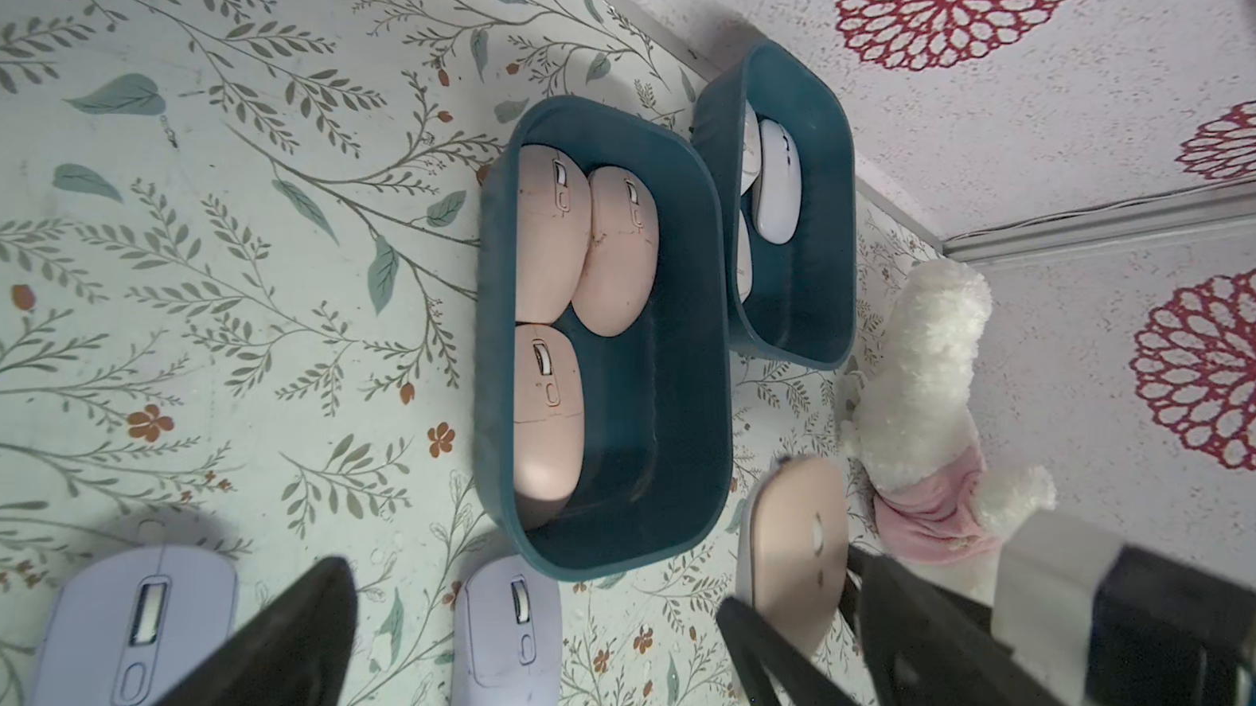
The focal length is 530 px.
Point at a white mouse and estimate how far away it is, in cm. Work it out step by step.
Position in the image: (776, 191)
Edge pixels: (772, 242), (783, 128)
Size in the image = √((783 - 772)² + (242 - 128)²) = 115 px
Real size ≈ 10.6 cm
Depth = focal length × real size / size in the image = 530 × 10.6 / 115 = 48.9 cm
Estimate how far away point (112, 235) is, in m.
0.225
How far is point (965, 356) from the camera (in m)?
0.468
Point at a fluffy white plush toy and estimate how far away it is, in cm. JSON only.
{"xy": [951, 509], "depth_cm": 46.8}
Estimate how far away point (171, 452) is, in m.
0.227
